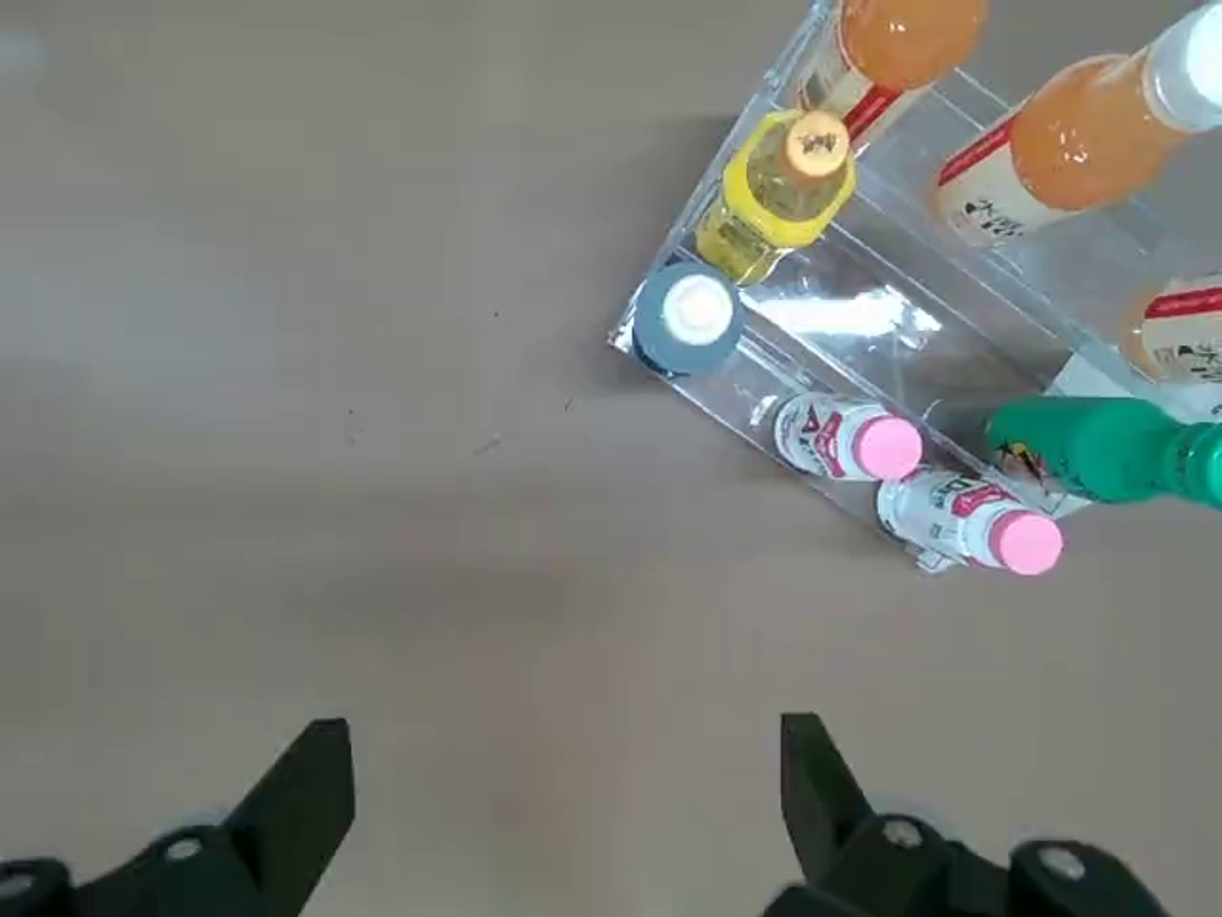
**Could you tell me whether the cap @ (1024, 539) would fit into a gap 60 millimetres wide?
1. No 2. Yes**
2. Yes

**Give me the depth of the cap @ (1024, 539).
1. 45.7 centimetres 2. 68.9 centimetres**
1. 45.7 centimetres

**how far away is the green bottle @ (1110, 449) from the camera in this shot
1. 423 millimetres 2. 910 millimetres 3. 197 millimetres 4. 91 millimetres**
1. 423 millimetres

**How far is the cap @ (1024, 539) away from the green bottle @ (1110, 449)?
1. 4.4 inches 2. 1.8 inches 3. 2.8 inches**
3. 2.8 inches

